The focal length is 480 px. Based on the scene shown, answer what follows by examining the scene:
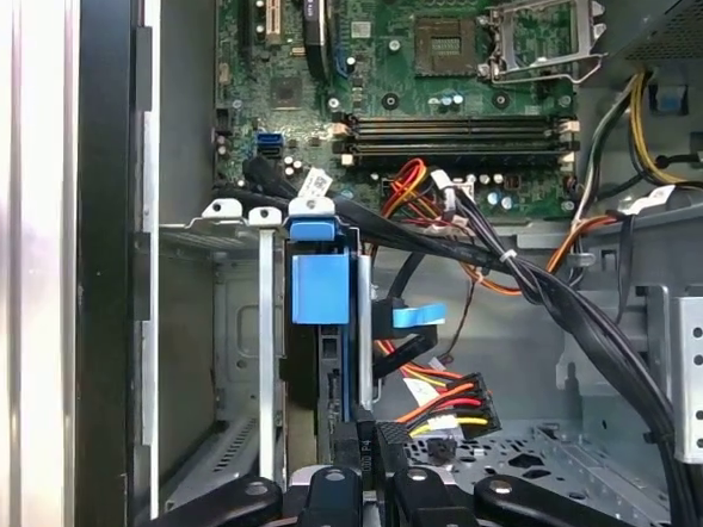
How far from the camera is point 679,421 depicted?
17.8 cm

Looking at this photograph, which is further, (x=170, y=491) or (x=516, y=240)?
(x=516, y=240)

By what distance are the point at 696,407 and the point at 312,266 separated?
0.150 m

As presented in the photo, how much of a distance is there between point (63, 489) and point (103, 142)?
293 millimetres

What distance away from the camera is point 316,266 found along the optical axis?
0.589 feet

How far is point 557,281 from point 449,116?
0.134 m

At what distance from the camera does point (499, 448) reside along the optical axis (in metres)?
0.303

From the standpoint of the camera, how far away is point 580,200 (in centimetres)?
31.7

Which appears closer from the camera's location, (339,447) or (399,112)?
(339,447)

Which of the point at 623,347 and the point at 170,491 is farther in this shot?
the point at 623,347

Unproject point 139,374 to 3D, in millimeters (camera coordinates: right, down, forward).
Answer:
(-76, 40, 167)

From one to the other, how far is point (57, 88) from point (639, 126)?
0.405 metres

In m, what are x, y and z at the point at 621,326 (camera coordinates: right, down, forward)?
(0.146, 0.034, 0.259)

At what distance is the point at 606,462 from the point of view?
0.281 metres

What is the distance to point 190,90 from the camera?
270mm

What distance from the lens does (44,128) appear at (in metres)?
0.342

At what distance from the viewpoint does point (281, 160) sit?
32.0cm
